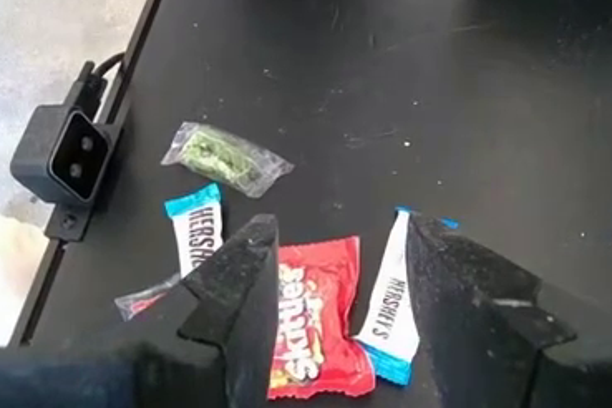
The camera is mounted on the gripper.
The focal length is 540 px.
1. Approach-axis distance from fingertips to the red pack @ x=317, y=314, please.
about 12.5 cm
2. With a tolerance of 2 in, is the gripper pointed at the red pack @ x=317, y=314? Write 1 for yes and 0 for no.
0
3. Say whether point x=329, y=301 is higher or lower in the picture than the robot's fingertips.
lower
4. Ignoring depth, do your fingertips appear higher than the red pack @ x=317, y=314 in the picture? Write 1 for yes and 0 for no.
1
